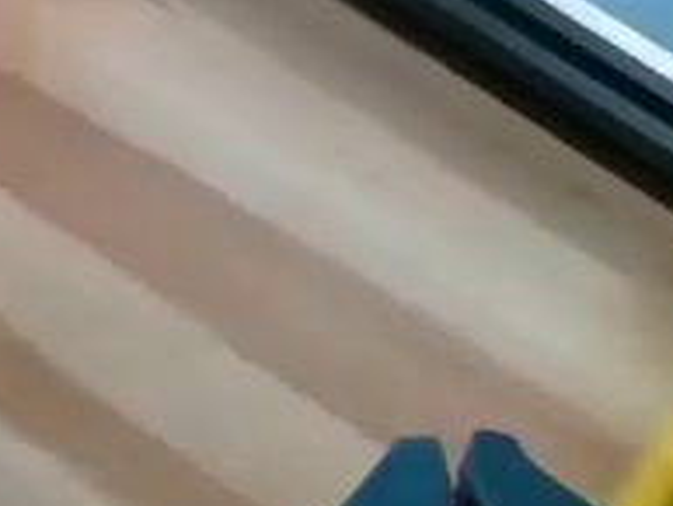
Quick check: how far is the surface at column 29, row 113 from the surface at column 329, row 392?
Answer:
10.0 centimeters
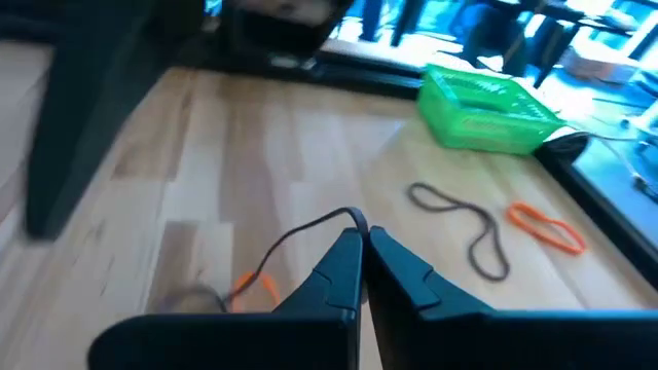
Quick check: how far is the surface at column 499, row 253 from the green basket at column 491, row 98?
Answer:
26.7 centimeters
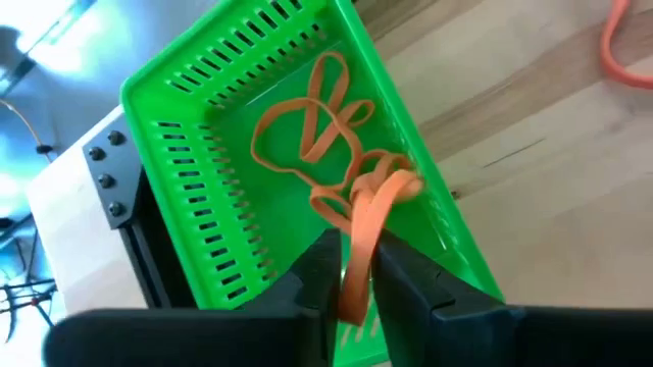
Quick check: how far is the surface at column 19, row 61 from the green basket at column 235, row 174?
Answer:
227.1 centimeters
